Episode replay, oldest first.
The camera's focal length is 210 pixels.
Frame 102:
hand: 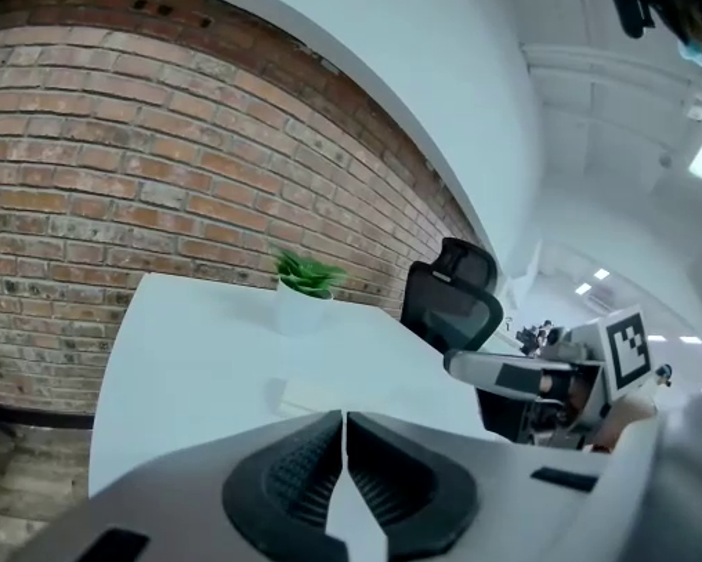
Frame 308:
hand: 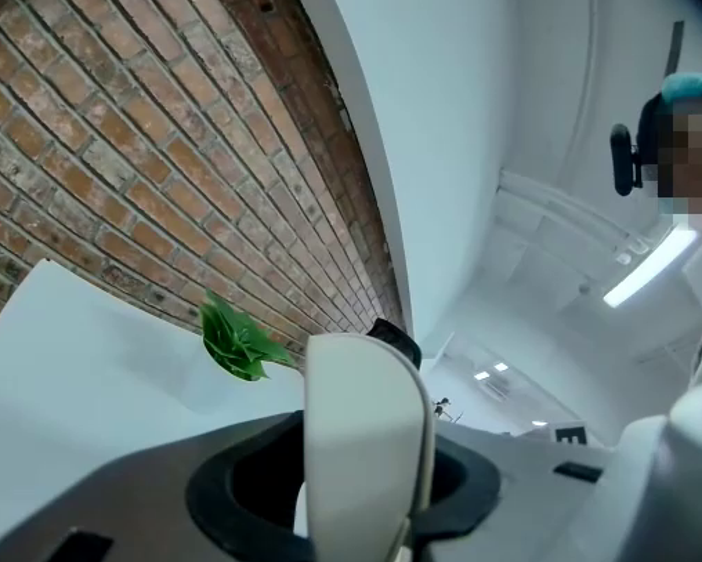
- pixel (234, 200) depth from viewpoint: 48 centimetres
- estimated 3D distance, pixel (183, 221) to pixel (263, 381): 44 centimetres
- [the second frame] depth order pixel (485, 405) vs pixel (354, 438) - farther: pixel (485, 405)
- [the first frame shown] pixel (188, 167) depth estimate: 42 centimetres
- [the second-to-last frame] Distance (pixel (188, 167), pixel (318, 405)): 62 centimetres
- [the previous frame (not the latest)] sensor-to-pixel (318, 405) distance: 22 centimetres
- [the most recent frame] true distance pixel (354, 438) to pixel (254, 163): 59 centimetres
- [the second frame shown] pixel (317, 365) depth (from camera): 8 centimetres
